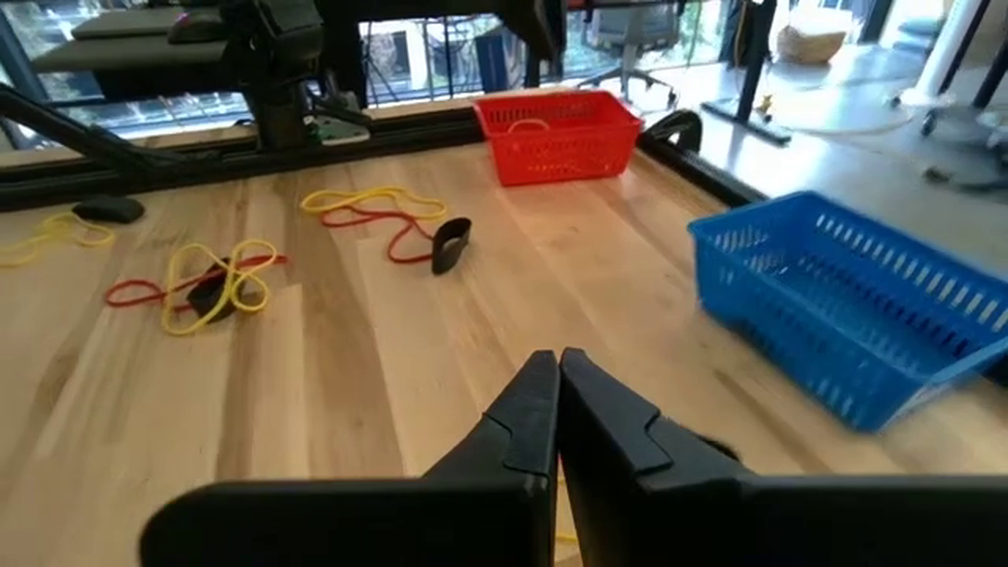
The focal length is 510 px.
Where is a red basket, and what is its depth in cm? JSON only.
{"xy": [561, 136], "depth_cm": 47.3}
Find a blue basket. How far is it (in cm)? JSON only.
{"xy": [876, 320], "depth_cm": 32.1}
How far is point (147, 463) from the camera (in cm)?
25.0
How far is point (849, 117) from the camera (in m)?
3.142
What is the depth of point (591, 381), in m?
0.085
